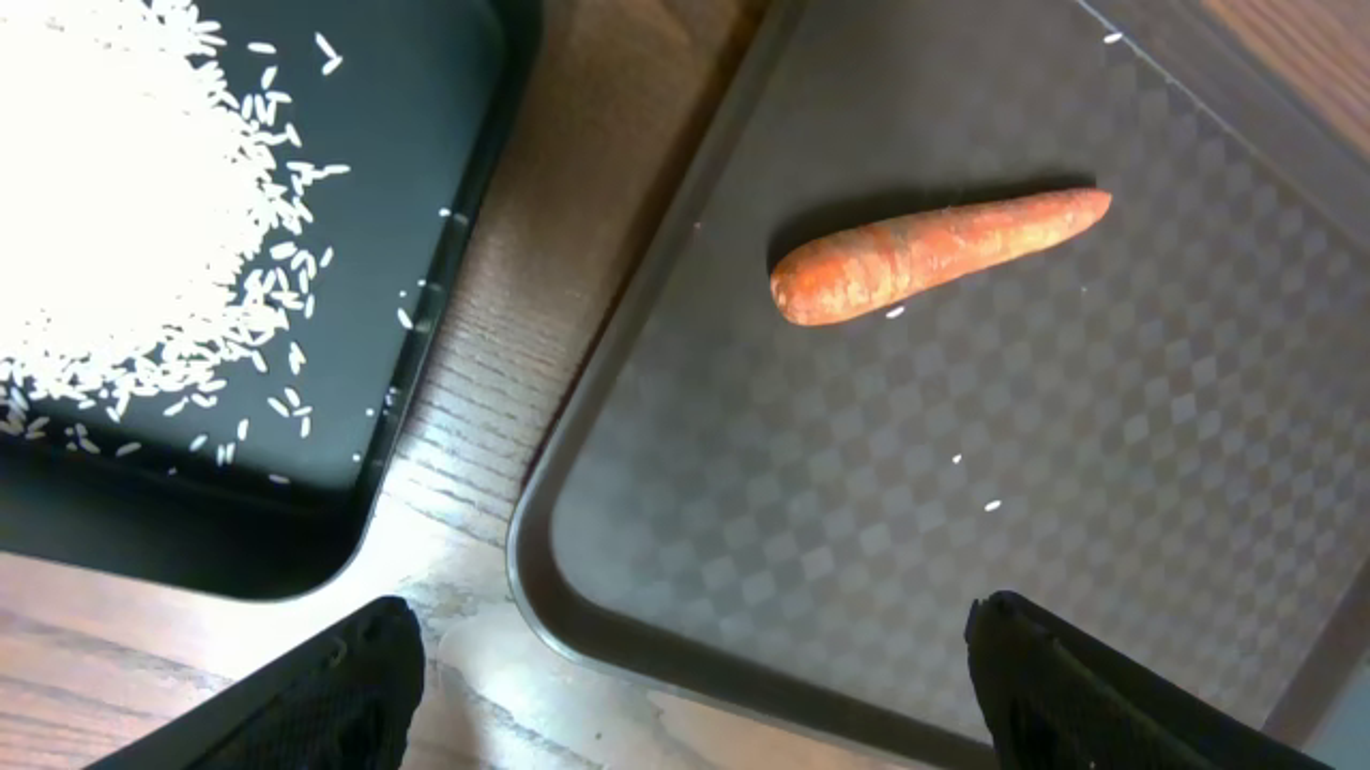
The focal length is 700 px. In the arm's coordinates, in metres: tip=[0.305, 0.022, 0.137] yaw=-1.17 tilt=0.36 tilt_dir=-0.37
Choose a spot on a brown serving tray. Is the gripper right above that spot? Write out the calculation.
Brown serving tray: pixel (857, 537)
Going straight down, the gripper lands at: (576, 403)
Offset right in the picture ≈ 0.106 m
Offset up in the picture ≈ -0.058 m
Picture right, in the arm's axes = (cos(yaw), sin(yaw)) = (cos(-1.17), sin(-1.17)) = (0.390, -0.921)
Picture up, in the arm's axes = (-sin(yaw), cos(yaw)) = (0.921, 0.390)
Move = offset right × picture right + offset up × picture up = 0.106 × (0.390, -0.921) + (-0.058) × (0.921, 0.390) = (-0.012, -0.120) m
Target = tip + move = (0.305, 0.022) + (-0.012, -0.120) = (0.293, -0.098) m
Distance to move = √((-0.012)² + (-0.120)²) = 0.121 m
Lined up (within 0.02 m)? 0.121 ≥ 0.02, so no
